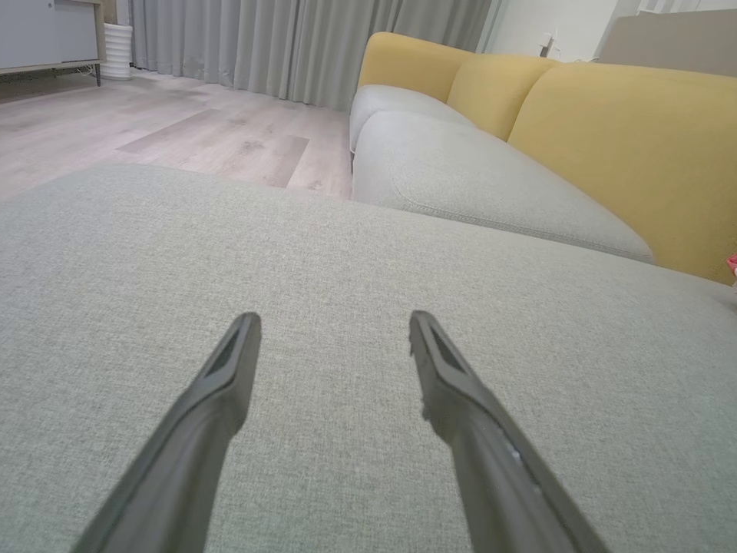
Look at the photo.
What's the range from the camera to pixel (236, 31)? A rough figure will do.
321 centimeters

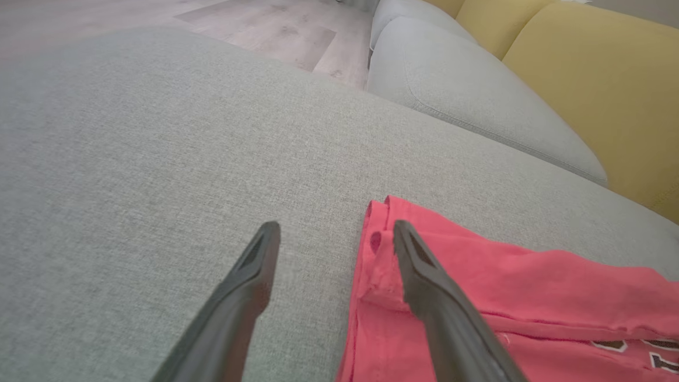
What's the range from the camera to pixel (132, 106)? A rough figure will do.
23 centimeters

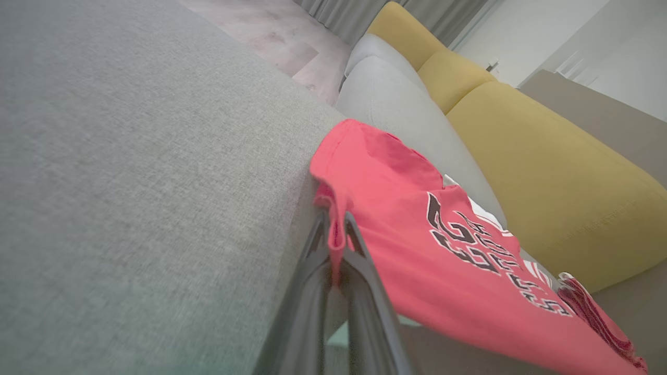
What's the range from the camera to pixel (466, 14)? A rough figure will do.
293 centimeters

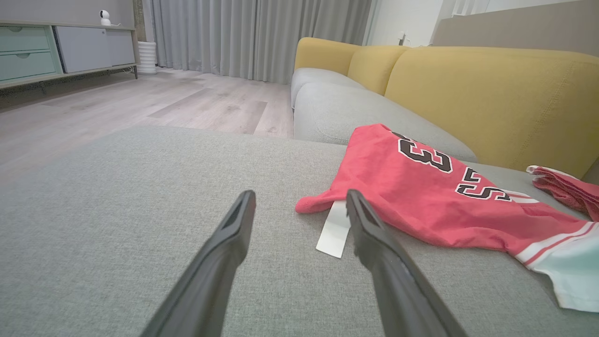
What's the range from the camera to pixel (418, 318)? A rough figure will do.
6 centimeters

